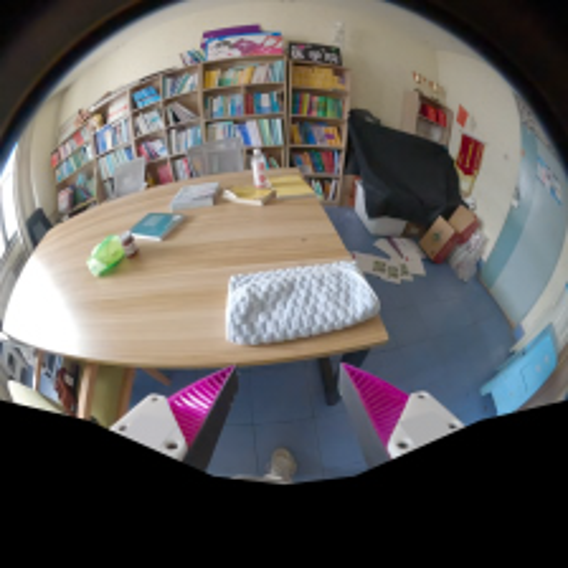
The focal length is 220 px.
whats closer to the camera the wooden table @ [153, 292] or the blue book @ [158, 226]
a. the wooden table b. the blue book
a

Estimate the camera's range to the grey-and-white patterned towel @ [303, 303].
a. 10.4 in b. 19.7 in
b

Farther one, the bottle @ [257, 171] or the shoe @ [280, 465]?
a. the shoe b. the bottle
b

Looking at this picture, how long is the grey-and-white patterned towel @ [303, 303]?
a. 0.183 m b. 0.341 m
b

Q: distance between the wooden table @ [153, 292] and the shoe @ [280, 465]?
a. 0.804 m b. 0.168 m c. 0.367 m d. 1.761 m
a

